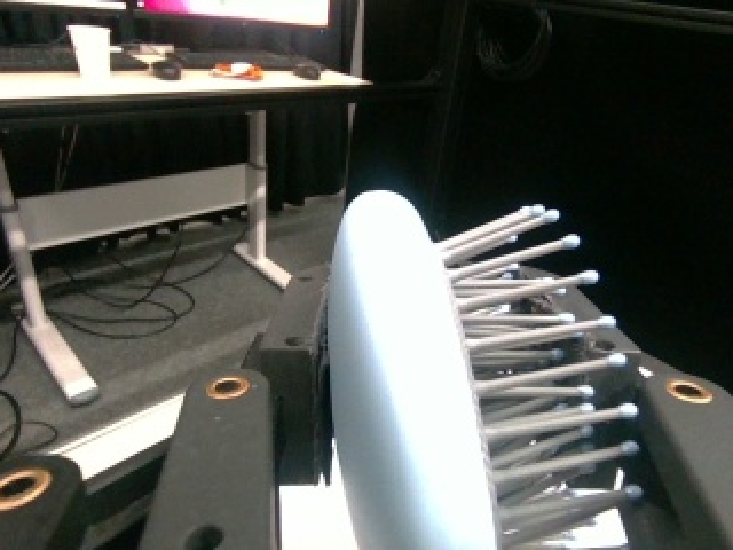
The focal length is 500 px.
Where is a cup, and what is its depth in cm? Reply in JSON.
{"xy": [92, 46], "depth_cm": 100.4}
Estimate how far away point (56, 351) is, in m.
1.314
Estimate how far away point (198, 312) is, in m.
1.600
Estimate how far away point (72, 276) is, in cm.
167.5
